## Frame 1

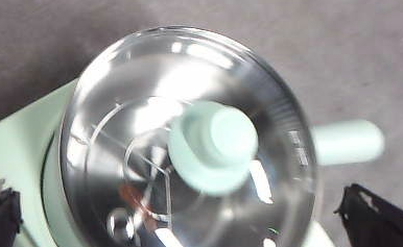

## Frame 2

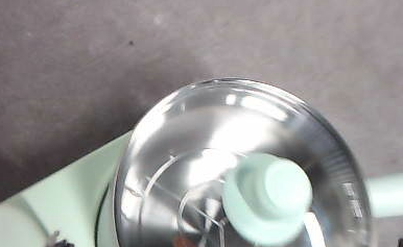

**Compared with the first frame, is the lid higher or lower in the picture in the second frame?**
lower

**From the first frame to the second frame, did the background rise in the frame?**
no

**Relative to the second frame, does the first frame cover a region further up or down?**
down

